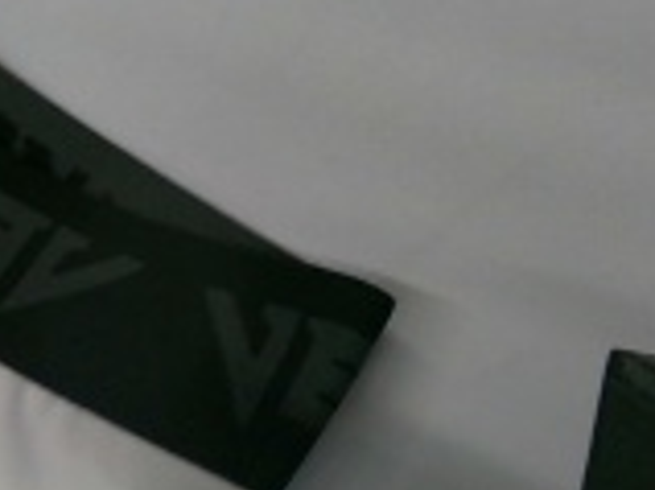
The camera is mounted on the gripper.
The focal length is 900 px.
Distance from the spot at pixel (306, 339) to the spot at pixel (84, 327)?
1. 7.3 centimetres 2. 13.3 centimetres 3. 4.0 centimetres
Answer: 3
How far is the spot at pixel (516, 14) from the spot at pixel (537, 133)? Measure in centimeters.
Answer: 2.5 centimetres
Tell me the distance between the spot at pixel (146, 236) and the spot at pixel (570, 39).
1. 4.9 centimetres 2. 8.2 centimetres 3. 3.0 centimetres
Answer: 2
